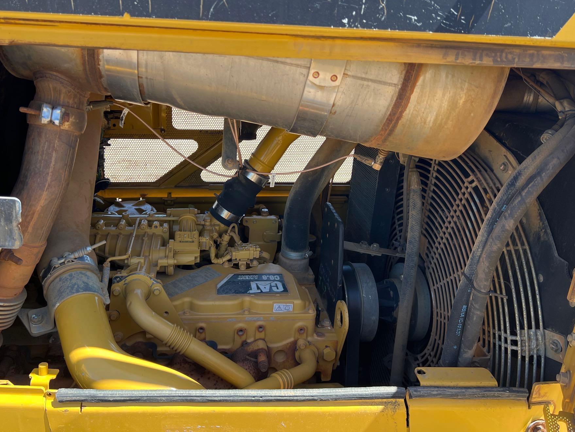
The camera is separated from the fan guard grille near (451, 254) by 150 cm.
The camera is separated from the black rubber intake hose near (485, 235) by 126 cm.
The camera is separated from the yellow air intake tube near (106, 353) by 127 cm.
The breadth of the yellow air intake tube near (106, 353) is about 10 cm.
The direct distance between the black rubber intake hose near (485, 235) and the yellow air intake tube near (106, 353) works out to 74 cm.
